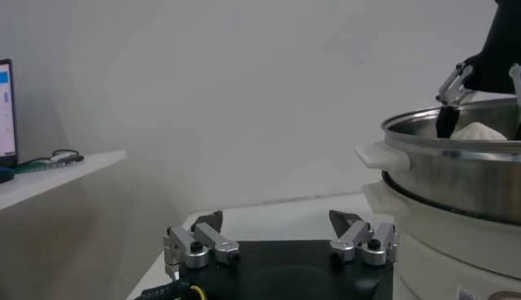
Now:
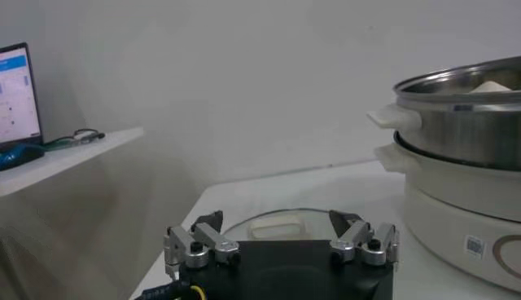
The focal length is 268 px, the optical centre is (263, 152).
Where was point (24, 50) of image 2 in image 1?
[7, 66]
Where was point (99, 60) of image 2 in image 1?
[86, 80]
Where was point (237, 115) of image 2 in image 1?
[224, 141]
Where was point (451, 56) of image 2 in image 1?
[438, 92]
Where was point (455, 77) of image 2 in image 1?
[442, 115]
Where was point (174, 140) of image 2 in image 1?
[159, 164]
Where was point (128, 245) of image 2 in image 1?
[103, 274]
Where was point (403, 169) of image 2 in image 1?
[391, 211]
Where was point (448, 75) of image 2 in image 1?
[435, 113]
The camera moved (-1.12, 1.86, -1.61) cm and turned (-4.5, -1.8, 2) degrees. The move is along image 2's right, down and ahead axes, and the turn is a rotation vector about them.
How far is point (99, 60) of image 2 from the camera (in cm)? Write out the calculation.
Same point in image 1: (86, 80)
Lens distortion: small
Without the rotation = (86, 80) rotated by (4.5, 1.8, -2) degrees = (91, 65)
Disparity in x = 91 - 99 = -8 px, too small to triangulate
Estimated depth ~ 70.3 cm
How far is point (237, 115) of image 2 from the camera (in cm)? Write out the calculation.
Same point in image 1: (224, 141)
Lens distortion: small
Without the rotation = (224, 141) rotated by (4.5, 1.8, -2) degrees = (232, 121)
Disparity in y = 121 - 115 = 6 px, too small to triangulate
Estimated depth ~ 70.7 cm
